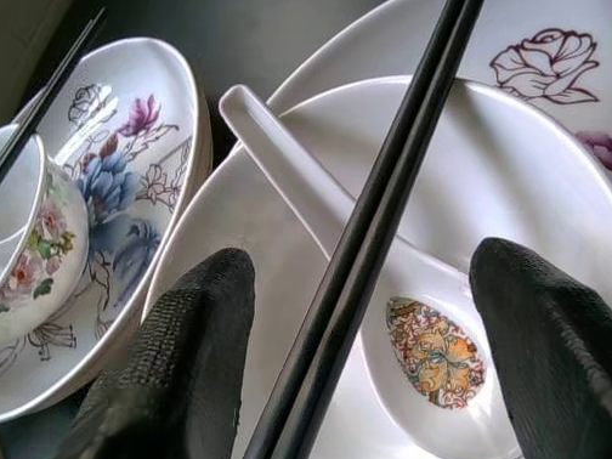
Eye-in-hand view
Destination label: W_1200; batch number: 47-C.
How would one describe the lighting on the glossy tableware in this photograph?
The lighting is uneven, with bright highlights on some glossy surfaces and darker shadows elsewhere.
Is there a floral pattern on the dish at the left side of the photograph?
Yes, the dish at the left side is decorated with a floral pattern.
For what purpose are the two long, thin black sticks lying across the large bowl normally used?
They are chopsticks, which are normally used for picking up and eating food.
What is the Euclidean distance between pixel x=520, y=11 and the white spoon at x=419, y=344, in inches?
4.7 inches
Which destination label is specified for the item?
The specified destination label is W_1200.
